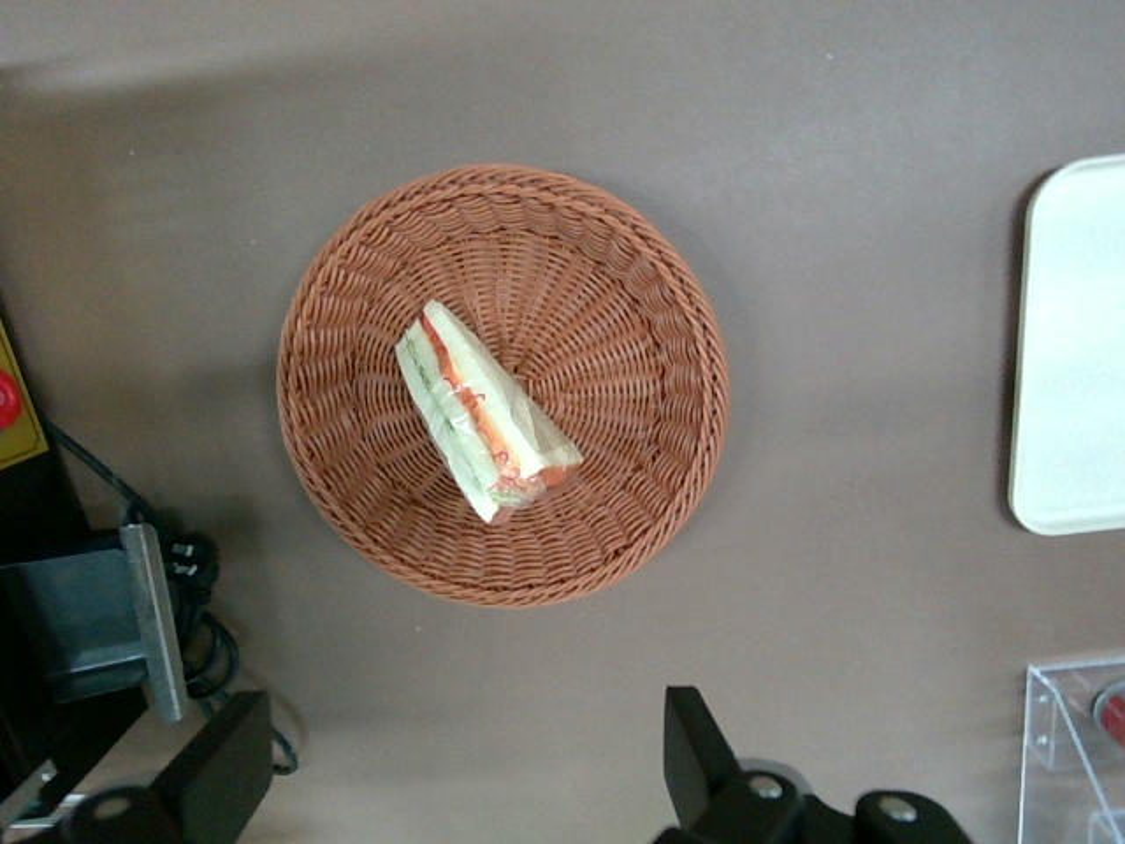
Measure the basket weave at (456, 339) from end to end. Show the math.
Actual size ≈ 28.8 cm
Edge pixels: (344, 227), (662, 545)
Size in pixels = sqrt((662 - 344)^2 + (545 - 227)^2) = 450 px
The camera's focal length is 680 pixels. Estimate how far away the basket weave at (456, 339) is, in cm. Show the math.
Distance = focal length * actual size / size in pixels = 680 * 28.8 / 450 = 43.5 cm
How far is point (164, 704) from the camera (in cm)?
47.8
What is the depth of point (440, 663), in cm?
56.0
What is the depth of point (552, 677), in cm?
56.2
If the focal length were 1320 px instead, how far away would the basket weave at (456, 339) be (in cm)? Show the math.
Distance = focal length * actual size / size in pixels = 1320 * 28.8 / 450 = 84.5 cm
